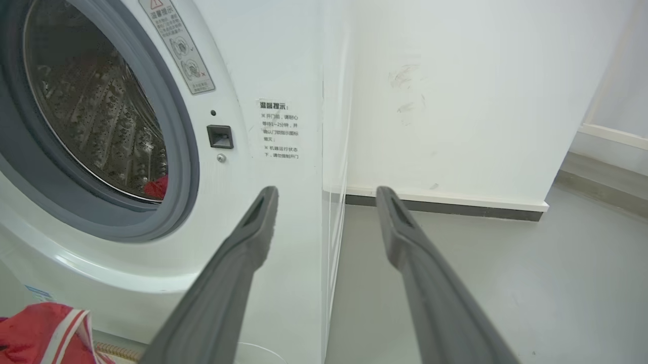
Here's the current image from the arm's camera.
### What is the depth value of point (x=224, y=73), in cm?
Depth: 20.4 cm.

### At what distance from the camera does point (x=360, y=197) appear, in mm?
Looks like 933 mm.

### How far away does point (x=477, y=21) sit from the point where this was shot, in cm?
It's roughly 60.9 cm from the lens.

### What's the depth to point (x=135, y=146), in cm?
Estimated at 62.1 cm.

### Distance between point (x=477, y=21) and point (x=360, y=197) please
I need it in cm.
I get 62.0 cm.

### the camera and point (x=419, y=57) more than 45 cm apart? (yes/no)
yes

